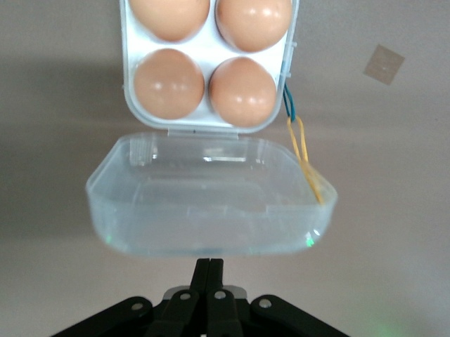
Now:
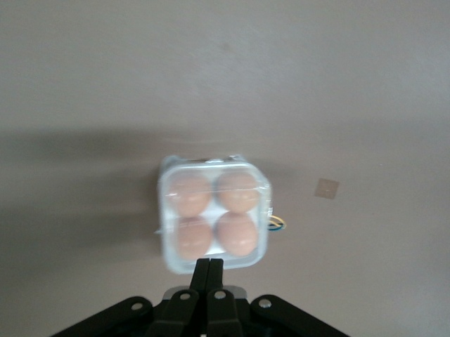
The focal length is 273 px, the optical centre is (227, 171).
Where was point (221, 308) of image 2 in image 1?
on the gripper
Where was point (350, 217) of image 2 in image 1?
[404, 119]
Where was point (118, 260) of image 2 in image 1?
[64, 122]
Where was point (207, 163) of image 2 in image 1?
out of view
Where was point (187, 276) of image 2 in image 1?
[165, 165]
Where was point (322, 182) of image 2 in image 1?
[380, 53]
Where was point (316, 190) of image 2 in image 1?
[369, 65]
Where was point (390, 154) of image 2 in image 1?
out of view
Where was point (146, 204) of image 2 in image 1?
[107, 35]
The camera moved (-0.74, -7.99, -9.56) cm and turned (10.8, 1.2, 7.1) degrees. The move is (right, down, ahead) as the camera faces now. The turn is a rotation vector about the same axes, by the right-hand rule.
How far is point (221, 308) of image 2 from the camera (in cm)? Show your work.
In image 1: it moves with the camera, so can't triangulate
Depth by eye ≈ 10.7 cm
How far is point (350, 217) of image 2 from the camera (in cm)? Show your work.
In image 1: (404, 119)
Lens distortion: small
Without the rotation = (404, 119) rotated by (-10.8, -1.2, -7.1) degrees = (387, 151)
Parallax in y = 151 - 217 = -66 px
Pixels from centre = 151 - 171 = -20 px
Depth = (focal length × move down - pixels from centre × move ahead) / parallax = (273 × (-7.99) - (-20) × (-9.56)) / (-66) = (-2181.27 - 191.2) / (-66) = -2372.47 / (-66) = 35.9 cm
